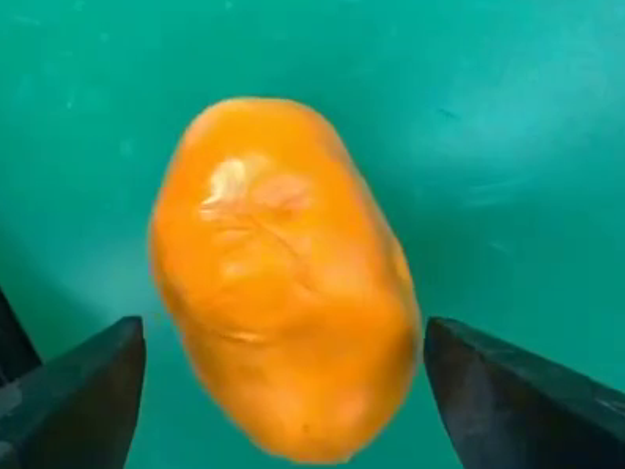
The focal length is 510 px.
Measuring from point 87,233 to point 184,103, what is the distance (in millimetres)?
60

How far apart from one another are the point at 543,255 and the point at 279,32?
106mm

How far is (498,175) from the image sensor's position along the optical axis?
6.39 inches

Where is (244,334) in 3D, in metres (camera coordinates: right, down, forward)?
(-0.015, 0.022, 0.112)

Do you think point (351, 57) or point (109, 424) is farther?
point (351, 57)

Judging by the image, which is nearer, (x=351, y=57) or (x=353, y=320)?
(x=353, y=320)

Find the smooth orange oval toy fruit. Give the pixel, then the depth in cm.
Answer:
(281, 276), 11.0 cm

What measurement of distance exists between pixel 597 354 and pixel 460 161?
76 mm

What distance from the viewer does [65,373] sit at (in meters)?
0.072

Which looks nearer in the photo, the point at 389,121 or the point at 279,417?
the point at 279,417

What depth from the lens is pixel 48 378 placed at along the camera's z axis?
70mm

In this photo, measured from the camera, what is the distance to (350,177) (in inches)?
4.71

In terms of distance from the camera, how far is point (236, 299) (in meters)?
0.110

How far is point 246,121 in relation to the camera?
0.376 ft

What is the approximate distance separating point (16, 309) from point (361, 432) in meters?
0.144

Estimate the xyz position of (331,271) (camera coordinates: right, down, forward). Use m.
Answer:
(0.004, 0.008, 0.111)

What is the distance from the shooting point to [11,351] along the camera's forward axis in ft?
0.584

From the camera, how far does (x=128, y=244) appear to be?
6.92 inches
